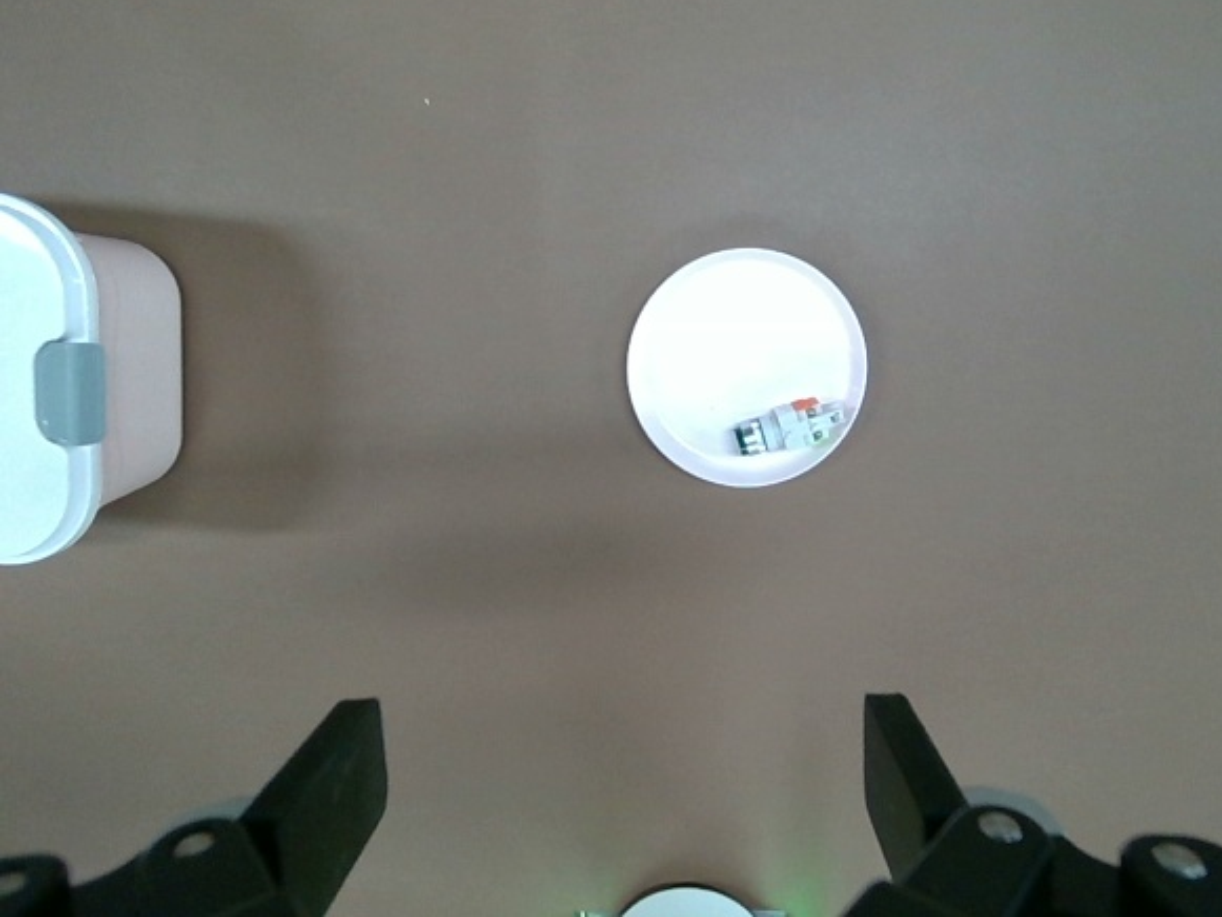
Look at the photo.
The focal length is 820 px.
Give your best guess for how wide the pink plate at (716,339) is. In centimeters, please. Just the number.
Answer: 18.8
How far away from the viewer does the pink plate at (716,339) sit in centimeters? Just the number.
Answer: 63.9
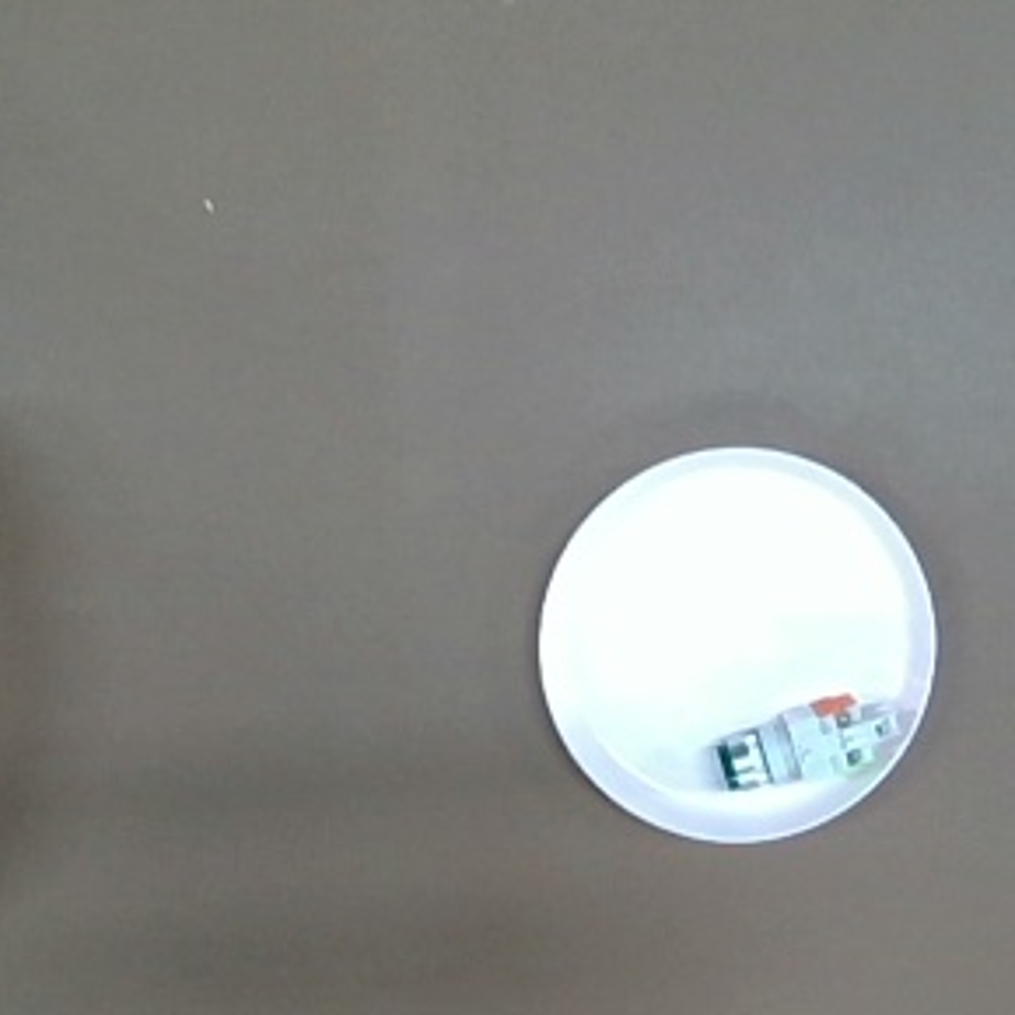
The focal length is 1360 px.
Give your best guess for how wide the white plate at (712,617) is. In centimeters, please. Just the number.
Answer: 18.7
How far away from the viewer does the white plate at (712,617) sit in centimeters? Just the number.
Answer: 64.4
